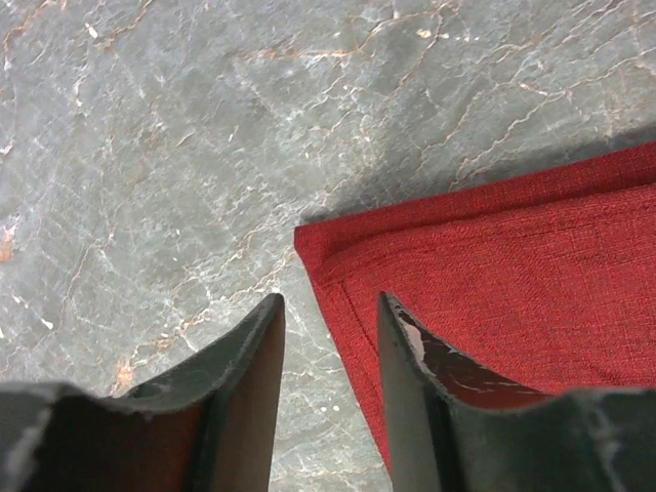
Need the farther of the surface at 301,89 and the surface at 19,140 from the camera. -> The surface at 19,140.
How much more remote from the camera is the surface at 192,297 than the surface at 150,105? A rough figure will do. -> 4 cm.
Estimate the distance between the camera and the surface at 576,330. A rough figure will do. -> 17 cm.
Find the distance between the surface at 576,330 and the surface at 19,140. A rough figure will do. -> 27 cm.
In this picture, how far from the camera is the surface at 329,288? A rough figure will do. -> 18 cm.
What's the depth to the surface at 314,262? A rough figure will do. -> 18 cm.
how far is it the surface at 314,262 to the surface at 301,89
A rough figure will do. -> 7 cm.
